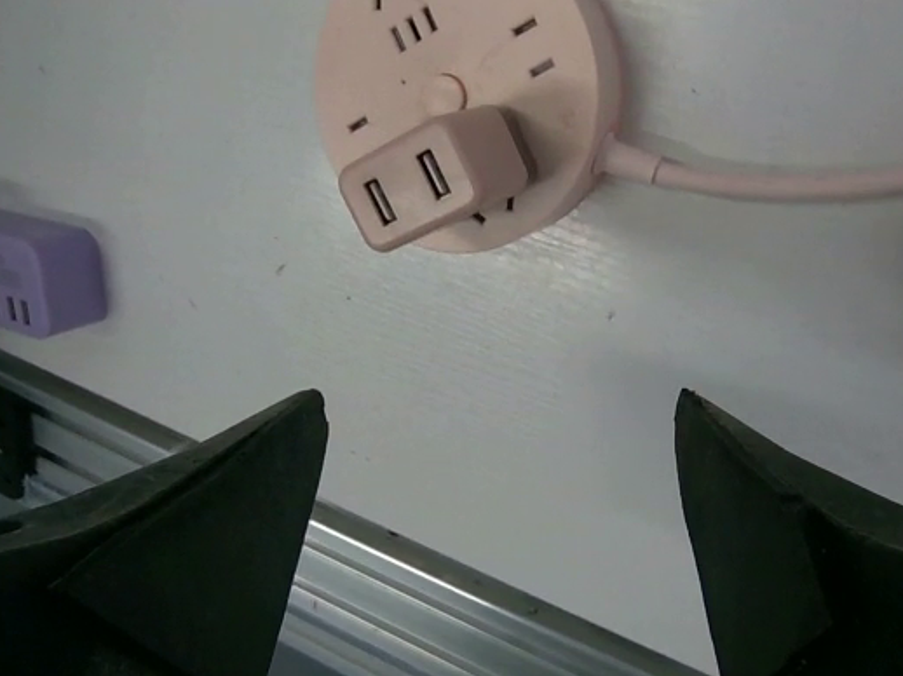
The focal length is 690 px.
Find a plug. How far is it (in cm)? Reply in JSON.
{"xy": [459, 162], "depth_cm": 17.2}
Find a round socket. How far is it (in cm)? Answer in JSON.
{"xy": [455, 14], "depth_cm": 20.6}
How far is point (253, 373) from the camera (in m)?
0.32
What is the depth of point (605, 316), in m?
0.25
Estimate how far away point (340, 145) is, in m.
0.23
